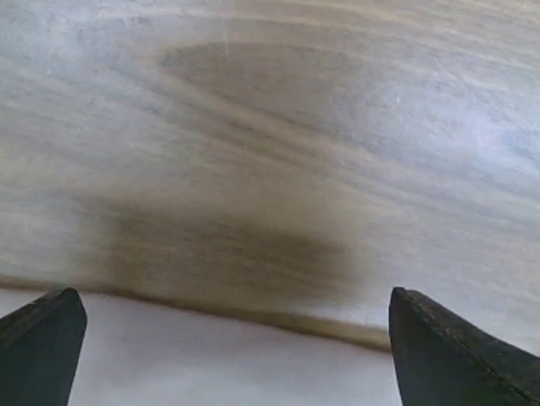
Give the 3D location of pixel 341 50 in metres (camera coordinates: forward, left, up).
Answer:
(0.162, -0.019, 0.040)

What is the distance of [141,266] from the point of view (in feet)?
0.557

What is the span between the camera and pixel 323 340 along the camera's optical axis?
0.177 metres

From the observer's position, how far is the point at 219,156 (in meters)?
0.165

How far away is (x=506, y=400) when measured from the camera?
8.2 centimetres

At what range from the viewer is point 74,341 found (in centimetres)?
14.6

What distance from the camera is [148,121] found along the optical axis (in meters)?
0.162

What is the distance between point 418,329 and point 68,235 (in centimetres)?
9.8

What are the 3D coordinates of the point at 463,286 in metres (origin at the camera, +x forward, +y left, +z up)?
(0.178, -0.057, -0.025)

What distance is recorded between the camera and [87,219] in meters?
0.166

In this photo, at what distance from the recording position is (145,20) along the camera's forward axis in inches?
6.20

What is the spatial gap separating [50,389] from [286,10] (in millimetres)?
109

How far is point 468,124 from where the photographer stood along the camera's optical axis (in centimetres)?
16.8

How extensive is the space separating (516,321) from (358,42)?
0.095 metres

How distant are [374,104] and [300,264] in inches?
1.93

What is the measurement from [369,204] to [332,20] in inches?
1.99

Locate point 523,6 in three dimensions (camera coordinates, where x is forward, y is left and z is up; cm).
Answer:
(16.4, -6.7, 5.2)
